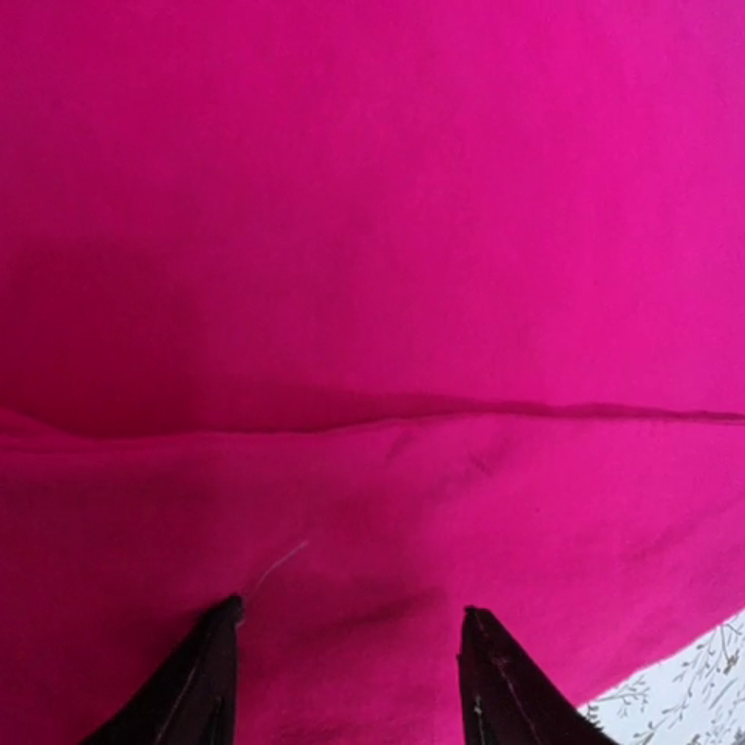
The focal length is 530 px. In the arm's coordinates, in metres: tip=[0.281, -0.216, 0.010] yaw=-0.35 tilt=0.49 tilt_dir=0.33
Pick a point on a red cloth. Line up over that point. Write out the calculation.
Red cloth: at (522, 239)
Spot straight below the gripper: (335, 615)
Gap right in the image ≈ 0.042 m
Gap up in the image ≈ 0.075 m
Image right, in the arm's axes = (cos(yaw), sin(yaw)) = (cos(-0.35), sin(-0.35)) = (0.939, -0.343)
Image up, in the arm's axes = (-sin(yaw), cos(yaw)) = (0.343, 0.939)
Move = gap right · image right + gap up · image up = 0.042 · (0.939, -0.343) + 0.075 · (0.343, 0.939) = (0.065, 0.056) m
Goal = tip + move = (0.281, -0.216) + (0.065, 0.056) = (0.346, -0.160) m
Distance to move = √(0.065² + 0.056²) = 0.086 m
Lined up to begin with (within 0.02 m)? 0.086 ≥ 0.02, so no
